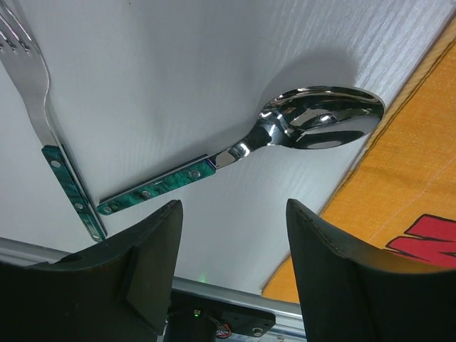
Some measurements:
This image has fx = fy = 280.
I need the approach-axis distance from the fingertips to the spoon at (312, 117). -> Still 2.7 centimeters.
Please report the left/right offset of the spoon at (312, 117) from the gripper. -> Around 3.8 centimeters right.
